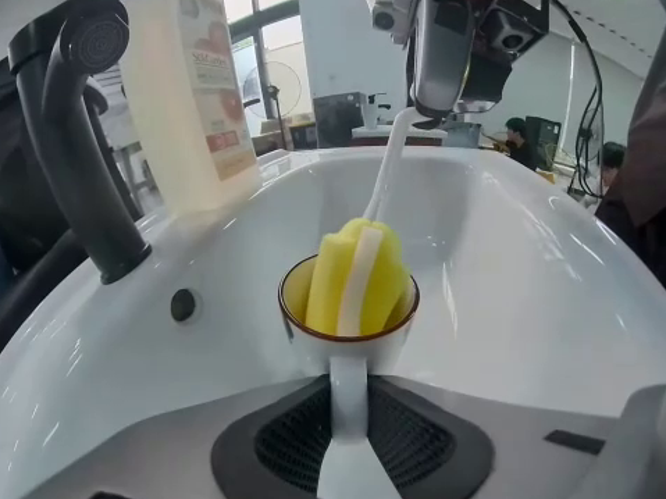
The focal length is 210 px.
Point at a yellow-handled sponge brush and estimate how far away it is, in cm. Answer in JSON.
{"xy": [360, 277], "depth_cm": 10.5}
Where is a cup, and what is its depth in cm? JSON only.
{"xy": [348, 359], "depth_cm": 10.0}
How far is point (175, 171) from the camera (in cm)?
13.7
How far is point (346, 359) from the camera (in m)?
0.100
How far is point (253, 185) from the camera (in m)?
0.201
